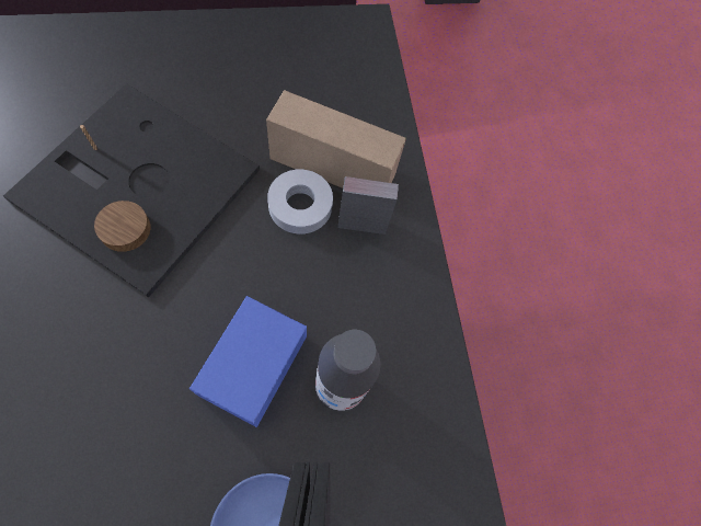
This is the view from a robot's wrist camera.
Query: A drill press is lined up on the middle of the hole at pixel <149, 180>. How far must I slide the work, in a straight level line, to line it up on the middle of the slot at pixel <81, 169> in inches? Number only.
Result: 2.9
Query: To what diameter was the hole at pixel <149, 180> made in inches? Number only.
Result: 1.7
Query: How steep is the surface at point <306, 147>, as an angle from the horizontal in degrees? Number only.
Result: 90
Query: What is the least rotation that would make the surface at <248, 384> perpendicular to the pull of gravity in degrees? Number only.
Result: 0
